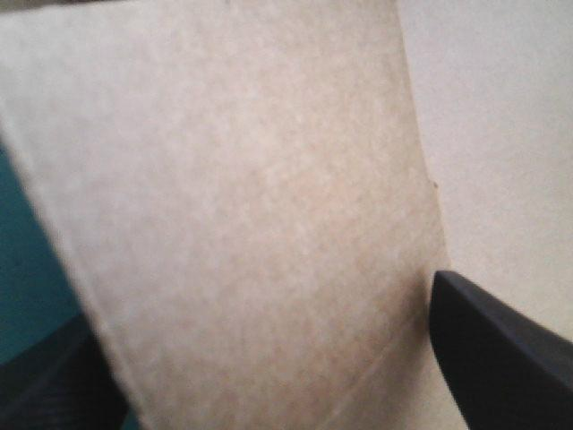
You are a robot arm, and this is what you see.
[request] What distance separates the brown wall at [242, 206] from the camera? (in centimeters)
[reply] 7.8 centimeters
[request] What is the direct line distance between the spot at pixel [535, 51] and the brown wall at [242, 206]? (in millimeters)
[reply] 158 millimeters
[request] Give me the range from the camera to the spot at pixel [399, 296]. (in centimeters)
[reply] 11.4 centimeters
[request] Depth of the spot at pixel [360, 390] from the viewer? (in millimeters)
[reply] 101 millimeters
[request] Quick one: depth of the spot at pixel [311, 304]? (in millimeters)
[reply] 90 millimeters
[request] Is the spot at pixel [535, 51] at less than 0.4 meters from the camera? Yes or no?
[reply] Yes
